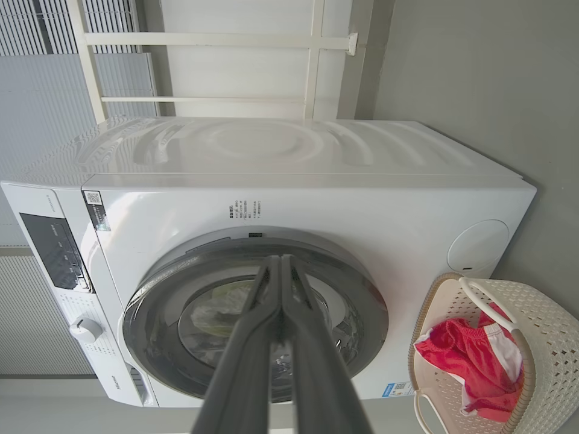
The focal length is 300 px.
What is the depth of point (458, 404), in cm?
56.1
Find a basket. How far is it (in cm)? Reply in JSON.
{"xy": [557, 344], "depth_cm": 36.1}
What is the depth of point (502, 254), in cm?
51.7
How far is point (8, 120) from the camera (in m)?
1.202
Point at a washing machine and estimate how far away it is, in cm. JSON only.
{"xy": [158, 207], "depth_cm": 43.6}
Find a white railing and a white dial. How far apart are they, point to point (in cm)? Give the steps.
White railing: at (313, 43), depth ≈ 110.1 cm
White dial: at (85, 329), depth ≈ 58.7 cm
Difference across the image ≈ 106.6 cm
Depth difference = 110.1 - 58.7 = 51.4 cm
Straight-line distance = √(difference across the image² + depth difference²) = √(106.6² + 51.4²) = 118.3 cm
